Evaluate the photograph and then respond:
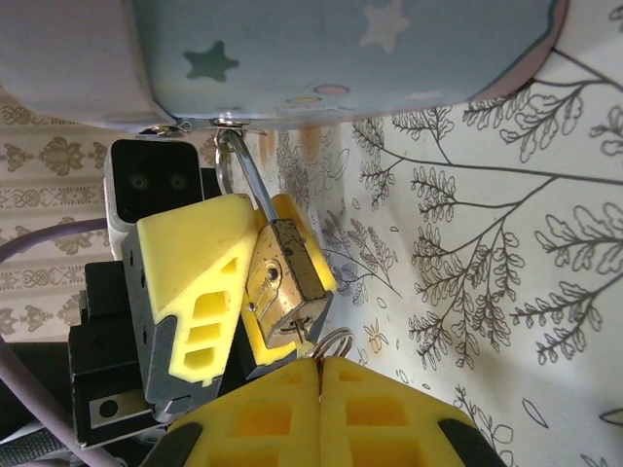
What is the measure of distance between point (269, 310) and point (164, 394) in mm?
52

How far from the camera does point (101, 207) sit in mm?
690

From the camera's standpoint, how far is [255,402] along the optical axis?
0.070 meters

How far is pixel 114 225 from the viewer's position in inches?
7.07

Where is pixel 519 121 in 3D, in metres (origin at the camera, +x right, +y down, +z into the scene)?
(0.036, -0.019, 0.065)

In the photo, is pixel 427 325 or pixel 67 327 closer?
pixel 427 325

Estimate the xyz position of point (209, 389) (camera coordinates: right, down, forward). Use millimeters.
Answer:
(-37, 55, 133)

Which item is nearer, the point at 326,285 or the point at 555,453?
the point at 555,453

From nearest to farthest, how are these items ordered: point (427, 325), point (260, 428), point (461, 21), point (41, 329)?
point (461, 21) → point (260, 428) → point (427, 325) → point (41, 329)

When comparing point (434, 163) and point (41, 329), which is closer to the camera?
point (434, 163)

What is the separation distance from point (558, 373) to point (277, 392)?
1.93 inches

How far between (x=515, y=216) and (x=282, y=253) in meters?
0.055

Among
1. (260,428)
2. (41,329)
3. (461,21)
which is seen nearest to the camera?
(461,21)

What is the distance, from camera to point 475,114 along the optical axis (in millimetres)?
76

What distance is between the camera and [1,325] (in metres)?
0.658

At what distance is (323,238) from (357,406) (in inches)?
4.50

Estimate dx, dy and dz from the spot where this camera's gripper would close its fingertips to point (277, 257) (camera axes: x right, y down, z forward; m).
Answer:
(-0.011, -0.029, 0.007)

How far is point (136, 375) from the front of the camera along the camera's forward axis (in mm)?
149

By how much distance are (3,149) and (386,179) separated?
2.548 feet

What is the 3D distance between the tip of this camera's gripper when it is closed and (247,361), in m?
0.064

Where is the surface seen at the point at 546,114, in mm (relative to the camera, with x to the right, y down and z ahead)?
(37, -19, 60)

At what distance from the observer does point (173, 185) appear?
0.187 m

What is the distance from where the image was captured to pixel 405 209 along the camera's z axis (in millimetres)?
105

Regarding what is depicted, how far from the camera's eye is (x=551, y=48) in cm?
5.8

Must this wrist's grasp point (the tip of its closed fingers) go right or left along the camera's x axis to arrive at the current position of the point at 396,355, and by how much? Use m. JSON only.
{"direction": "right", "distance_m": 0.025}

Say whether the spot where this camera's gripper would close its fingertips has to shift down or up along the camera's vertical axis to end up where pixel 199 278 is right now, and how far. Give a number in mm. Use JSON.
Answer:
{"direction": "up", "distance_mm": 23}

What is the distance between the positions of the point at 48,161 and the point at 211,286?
2.373ft
